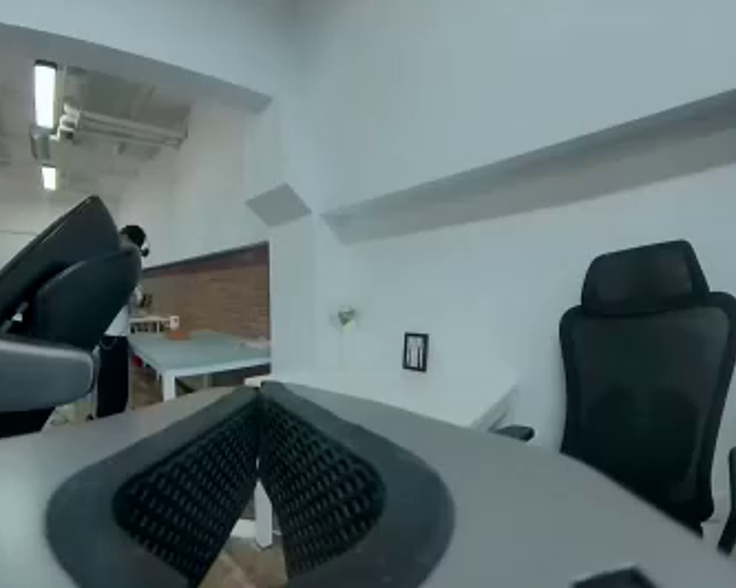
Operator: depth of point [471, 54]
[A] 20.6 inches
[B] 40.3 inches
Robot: B
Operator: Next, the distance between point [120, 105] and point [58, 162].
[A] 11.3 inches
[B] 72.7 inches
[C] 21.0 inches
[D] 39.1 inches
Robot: B
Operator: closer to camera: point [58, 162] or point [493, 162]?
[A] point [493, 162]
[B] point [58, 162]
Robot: A
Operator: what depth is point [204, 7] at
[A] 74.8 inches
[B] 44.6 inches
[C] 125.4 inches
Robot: B
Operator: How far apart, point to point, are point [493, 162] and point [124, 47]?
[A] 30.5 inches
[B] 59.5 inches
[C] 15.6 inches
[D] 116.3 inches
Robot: B
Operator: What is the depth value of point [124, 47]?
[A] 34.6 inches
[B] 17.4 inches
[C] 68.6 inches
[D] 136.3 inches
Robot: A
